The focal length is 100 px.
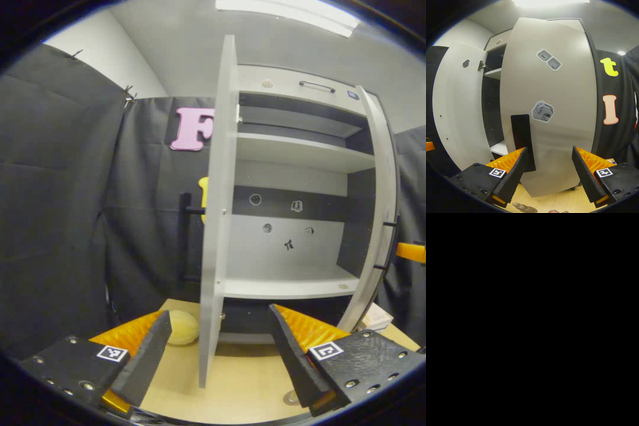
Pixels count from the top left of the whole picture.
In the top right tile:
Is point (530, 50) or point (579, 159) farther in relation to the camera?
point (530, 50)

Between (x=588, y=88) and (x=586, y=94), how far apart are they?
20 mm

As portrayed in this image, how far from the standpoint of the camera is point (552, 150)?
27.0 cm

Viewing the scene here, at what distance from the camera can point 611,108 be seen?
630mm

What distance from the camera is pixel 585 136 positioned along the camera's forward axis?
23.7 centimetres

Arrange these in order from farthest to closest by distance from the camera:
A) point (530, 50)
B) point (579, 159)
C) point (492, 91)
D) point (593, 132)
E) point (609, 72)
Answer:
point (609, 72) > point (492, 91) > point (530, 50) > point (593, 132) > point (579, 159)

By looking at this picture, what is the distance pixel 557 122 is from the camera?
0.260 metres

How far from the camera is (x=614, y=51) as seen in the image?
2.014 feet

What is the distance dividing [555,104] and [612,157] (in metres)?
1.040

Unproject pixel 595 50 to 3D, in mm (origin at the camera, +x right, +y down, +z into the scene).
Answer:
(186, -206, 198)

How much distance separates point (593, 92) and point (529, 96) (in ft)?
0.615

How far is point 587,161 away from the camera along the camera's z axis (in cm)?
8.0

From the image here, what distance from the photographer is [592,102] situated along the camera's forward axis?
226 mm

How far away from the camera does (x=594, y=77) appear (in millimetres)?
219

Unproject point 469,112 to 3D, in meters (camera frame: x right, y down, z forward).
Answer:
(-0.306, 0.031, 0.381)

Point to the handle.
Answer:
[521,139]

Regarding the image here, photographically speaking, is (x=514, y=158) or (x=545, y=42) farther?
(x=545, y=42)

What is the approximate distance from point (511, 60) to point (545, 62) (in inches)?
4.78
